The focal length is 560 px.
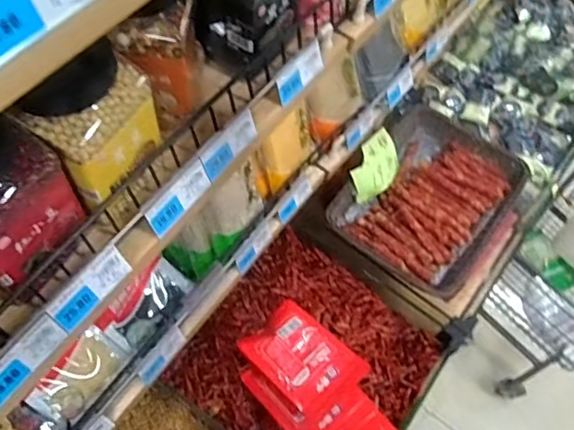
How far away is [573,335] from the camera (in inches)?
51.91

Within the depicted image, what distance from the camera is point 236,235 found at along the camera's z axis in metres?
0.850

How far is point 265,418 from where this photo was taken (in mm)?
1004

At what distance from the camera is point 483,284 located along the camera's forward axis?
1.297 meters

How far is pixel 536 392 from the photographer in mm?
1830

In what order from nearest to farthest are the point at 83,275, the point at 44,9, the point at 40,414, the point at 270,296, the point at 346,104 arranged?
the point at 44,9
the point at 83,275
the point at 40,414
the point at 346,104
the point at 270,296

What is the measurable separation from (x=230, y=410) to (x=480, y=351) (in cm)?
114.2

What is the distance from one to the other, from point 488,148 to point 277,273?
1.801ft

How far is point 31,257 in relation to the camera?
493 mm

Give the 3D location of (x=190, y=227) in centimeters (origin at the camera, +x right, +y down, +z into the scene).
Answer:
(-13.5, 1.7, 78.5)

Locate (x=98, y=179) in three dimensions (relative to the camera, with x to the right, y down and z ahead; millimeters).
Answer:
(-168, -32, 502)

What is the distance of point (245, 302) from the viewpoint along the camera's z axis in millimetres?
1084

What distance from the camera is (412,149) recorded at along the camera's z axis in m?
1.302

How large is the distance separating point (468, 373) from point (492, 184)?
87.0cm

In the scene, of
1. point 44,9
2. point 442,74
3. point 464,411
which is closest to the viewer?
point 44,9

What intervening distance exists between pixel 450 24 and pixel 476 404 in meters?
1.231

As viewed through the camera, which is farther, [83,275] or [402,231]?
[402,231]

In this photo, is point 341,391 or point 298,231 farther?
point 298,231

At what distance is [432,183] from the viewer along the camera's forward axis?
3.948 ft

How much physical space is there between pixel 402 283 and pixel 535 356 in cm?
76.5

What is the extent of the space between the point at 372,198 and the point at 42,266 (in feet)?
2.671

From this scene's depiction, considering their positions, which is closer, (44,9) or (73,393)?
(44,9)

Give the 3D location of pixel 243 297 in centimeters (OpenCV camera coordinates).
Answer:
(-8.4, 15.9, 109.3)
